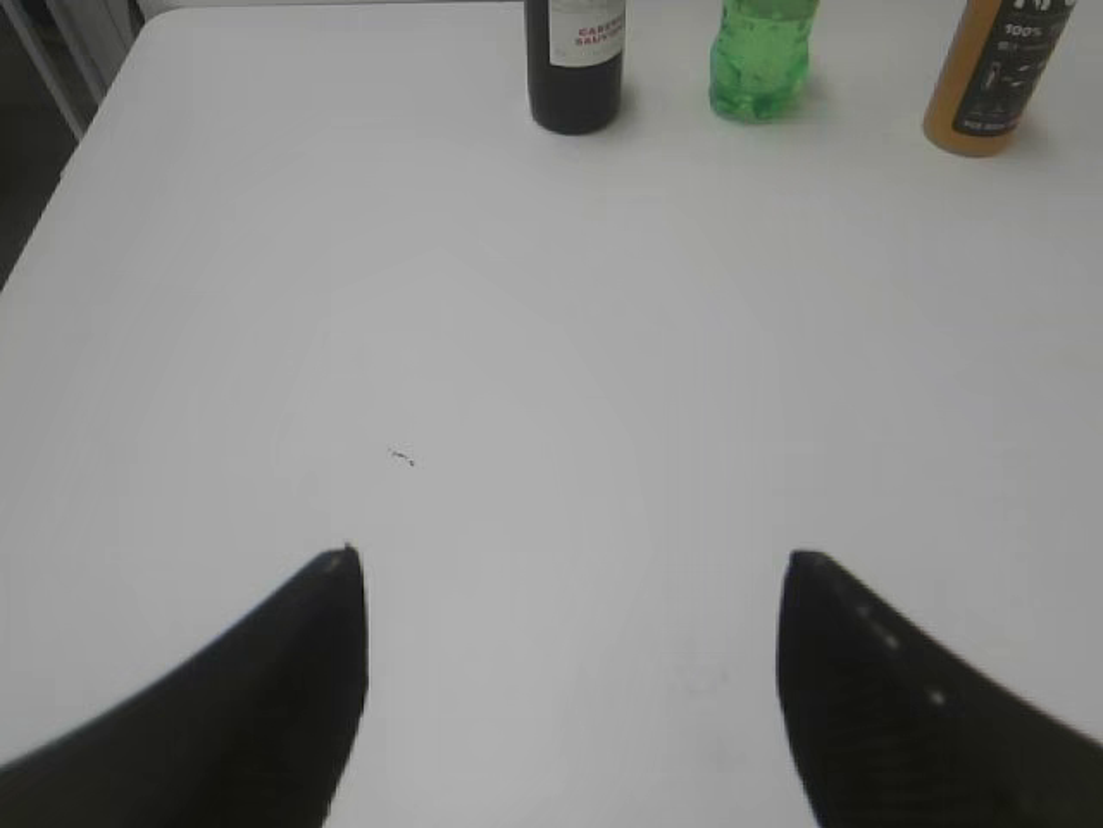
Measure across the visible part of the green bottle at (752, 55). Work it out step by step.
Actual size ≈ 5.6 cm
Endpoints: (712, 50), (807, 64)
Apparent size = √((807 - 712)² + (64 - 50)²) = 96 px
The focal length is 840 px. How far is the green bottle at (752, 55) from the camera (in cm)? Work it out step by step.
Depth = focal length × actual size / apparent size = 840 × 5.6 / 96 = 49.0 cm
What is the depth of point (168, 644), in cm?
32.3
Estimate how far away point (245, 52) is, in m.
0.569
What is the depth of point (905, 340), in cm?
40.8
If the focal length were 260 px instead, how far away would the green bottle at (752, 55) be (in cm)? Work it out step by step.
Depth = focal length × actual size / apparent size = 260 × 5.6 / 96 = 15.2 cm
